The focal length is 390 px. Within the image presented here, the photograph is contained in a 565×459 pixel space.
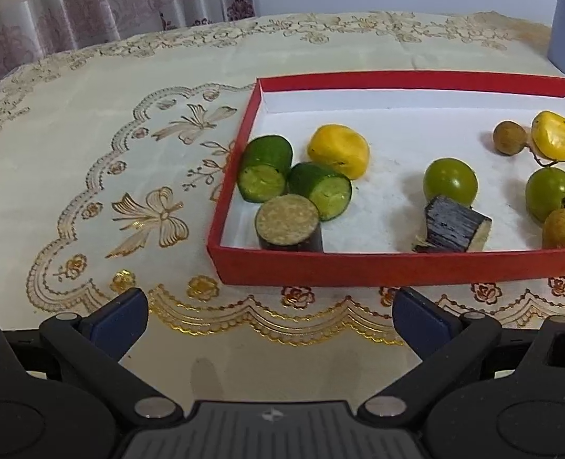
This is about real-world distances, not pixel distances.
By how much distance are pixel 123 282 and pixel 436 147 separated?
0.785 ft

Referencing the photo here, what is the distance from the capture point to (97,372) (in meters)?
0.070

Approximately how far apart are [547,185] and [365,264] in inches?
5.15

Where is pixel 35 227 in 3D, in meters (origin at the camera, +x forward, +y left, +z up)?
(0.267, 0.194, -0.002)

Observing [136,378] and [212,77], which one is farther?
[212,77]

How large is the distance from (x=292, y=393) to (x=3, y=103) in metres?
0.580

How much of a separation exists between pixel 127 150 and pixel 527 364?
334mm

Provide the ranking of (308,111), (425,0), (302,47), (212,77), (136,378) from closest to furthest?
(136,378) < (308,111) < (212,77) < (302,47) < (425,0)

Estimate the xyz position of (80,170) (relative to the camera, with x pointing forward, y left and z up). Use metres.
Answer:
(0.312, 0.179, 0.050)

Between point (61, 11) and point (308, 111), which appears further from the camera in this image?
point (61, 11)

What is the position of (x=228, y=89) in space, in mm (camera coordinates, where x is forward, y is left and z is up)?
(379, 54, 142)

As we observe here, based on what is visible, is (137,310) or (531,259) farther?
(531,259)

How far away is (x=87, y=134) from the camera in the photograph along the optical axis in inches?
14.05

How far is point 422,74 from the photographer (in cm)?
29.8

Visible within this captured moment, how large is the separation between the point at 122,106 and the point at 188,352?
30.3cm

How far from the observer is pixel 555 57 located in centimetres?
37.0

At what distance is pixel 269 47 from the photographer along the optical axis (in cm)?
44.5

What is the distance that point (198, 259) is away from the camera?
9.08 inches

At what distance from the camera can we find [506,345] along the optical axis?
8.6 centimetres

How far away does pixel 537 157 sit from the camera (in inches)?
10.16

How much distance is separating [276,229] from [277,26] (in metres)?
0.419

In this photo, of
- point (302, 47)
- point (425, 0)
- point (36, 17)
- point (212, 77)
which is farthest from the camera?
point (425, 0)

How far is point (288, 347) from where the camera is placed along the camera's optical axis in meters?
0.189
